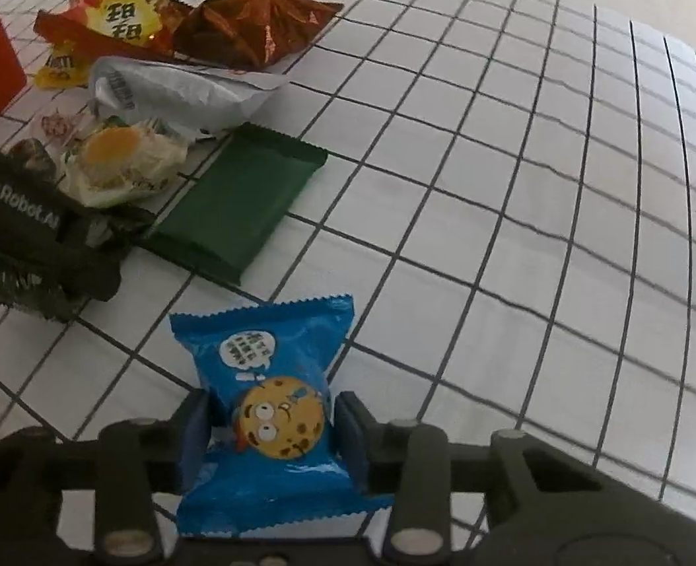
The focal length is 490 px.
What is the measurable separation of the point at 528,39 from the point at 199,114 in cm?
26.1

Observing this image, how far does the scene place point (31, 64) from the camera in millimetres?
322

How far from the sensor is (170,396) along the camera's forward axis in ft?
0.601

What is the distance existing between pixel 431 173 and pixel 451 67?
0.106 meters

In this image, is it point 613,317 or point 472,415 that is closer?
point 472,415

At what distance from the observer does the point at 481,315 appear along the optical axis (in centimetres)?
20.7

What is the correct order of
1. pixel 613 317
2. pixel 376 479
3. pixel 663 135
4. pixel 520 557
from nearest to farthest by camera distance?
pixel 520 557 → pixel 376 479 → pixel 613 317 → pixel 663 135

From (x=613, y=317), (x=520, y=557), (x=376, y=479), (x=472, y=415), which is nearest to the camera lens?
(x=520, y=557)

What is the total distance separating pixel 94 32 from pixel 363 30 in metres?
0.188

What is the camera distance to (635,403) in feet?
0.608

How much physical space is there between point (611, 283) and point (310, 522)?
0.575 feet

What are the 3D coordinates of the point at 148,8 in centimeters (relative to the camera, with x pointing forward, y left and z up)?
(26.1, 12.2, 17.8)

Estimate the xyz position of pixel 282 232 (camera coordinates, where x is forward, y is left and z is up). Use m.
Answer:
(0.227, 0.030, 0.023)

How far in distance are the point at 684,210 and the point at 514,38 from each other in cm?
18.1

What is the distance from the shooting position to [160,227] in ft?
0.709

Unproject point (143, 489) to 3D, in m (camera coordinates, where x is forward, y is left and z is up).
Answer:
(0.066, 0.030, -0.032)

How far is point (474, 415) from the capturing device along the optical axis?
183 millimetres

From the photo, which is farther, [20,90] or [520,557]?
[20,90]

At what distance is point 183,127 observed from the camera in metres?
0.240

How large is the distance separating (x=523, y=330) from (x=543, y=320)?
0.45 inches

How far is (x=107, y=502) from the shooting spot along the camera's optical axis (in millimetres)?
60

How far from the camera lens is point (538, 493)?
0.225 ft

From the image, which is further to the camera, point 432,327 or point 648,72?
point 648,72
